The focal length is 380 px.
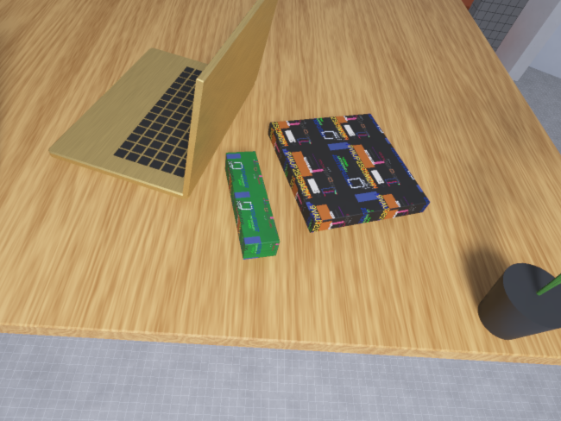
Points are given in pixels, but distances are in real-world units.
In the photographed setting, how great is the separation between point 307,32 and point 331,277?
64.9 cm

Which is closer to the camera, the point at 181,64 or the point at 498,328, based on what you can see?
the point at 498,328

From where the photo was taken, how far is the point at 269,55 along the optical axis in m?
0.819

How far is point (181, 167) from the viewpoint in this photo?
22.38 inches

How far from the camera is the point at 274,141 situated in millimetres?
636

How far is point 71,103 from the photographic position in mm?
632

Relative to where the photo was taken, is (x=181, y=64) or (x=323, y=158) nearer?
(x=323, y=158)

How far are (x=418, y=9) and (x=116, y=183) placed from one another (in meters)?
0.983

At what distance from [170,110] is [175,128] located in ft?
0.149

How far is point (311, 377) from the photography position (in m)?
1.260

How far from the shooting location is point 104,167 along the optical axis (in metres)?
0.545

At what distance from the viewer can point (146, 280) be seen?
463 millimetres

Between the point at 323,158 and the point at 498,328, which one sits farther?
the point at 323,158

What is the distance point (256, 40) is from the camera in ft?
1.901

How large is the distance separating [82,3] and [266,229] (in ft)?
2.357

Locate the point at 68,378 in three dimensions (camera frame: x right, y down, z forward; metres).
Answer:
(-0.645, 0.511, 1.142)

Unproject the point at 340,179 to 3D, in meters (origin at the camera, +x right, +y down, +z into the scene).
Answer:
(0.092, -0.048, 0.585)
